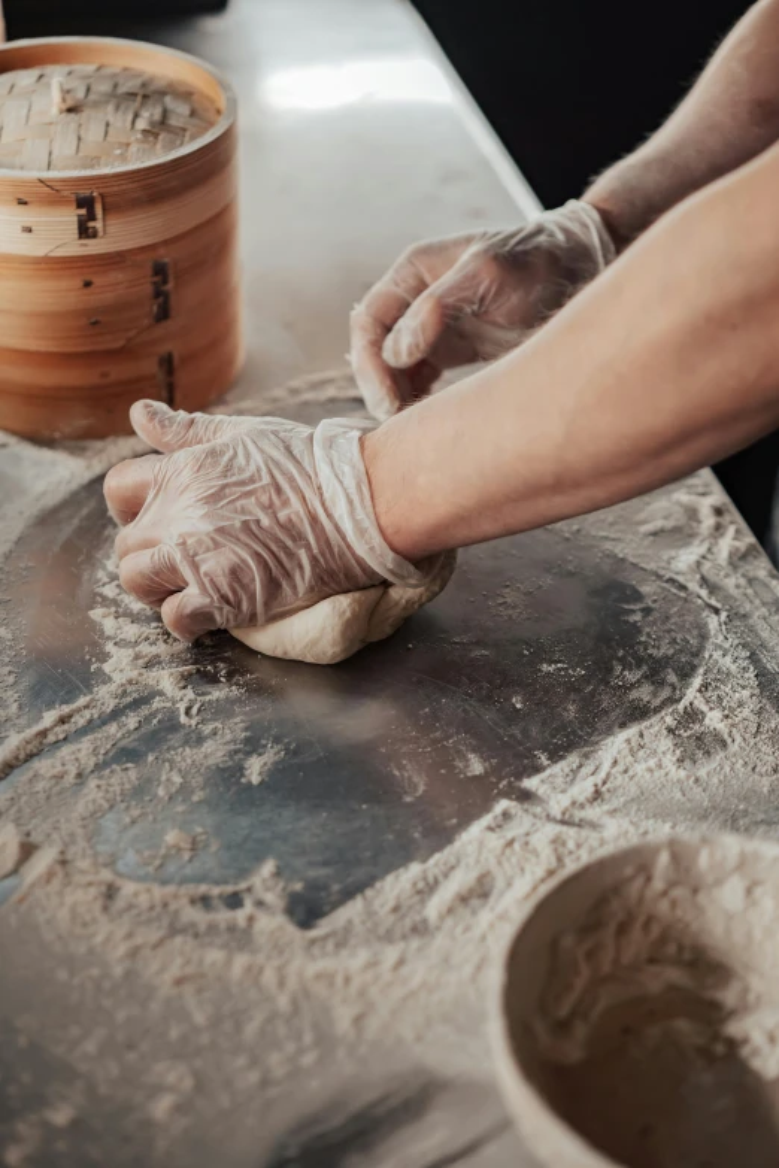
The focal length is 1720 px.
Say the depth of the dough. Answer in cm.
84.8
Find the true width of the clear plastic glove at pixel [245, 518]. Answer in cm.
10.3
